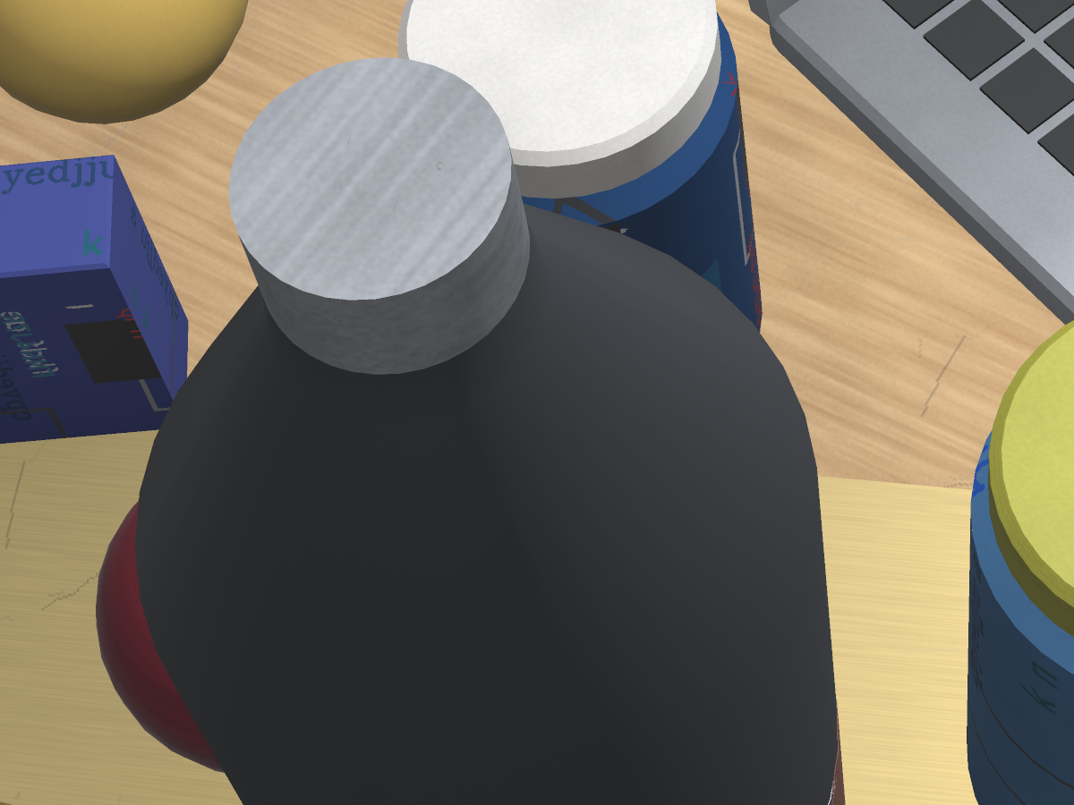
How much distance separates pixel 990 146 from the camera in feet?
2.16

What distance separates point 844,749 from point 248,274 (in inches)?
7.01

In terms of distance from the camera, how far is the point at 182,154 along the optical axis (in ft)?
2.29

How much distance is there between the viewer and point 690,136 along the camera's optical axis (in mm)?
563

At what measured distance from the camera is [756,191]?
0.67 meters

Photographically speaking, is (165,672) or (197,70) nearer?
(165,672)

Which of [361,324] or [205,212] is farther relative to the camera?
[205,212]

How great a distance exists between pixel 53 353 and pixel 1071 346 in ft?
0.77

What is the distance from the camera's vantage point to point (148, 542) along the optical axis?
0.38 metres

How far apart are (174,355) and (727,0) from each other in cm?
15.6

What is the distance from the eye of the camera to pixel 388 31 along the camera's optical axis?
70.7 cm

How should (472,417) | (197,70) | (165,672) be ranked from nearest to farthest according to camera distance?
(472,417)
(165,672)
(197,70)

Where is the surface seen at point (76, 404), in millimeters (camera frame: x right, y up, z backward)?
(-100, 0, -649)

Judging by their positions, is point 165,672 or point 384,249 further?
point 165,672

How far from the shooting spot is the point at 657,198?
56.2 centimetres

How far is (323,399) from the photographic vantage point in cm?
32.9

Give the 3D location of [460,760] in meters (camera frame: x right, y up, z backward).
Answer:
(-0.009, -0.042, -0.354)

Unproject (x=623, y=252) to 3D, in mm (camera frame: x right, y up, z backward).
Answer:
(11, 18, -366)

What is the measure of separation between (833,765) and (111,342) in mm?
239

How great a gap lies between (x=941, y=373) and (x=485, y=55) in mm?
144

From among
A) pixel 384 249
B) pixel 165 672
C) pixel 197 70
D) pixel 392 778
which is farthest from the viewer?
pixel 197 70

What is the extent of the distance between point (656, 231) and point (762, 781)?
197 millimetres

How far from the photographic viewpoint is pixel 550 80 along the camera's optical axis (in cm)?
55.3
